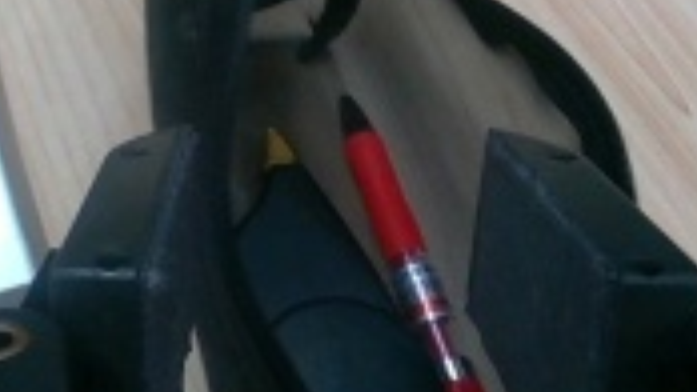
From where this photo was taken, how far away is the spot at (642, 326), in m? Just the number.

0.077

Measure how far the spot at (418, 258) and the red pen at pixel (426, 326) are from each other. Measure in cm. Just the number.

1.9

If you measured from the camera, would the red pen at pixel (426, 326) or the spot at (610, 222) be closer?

spot at (610, 222)

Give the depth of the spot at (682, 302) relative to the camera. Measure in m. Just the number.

0.077

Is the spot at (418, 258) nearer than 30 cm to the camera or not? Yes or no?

Yes.

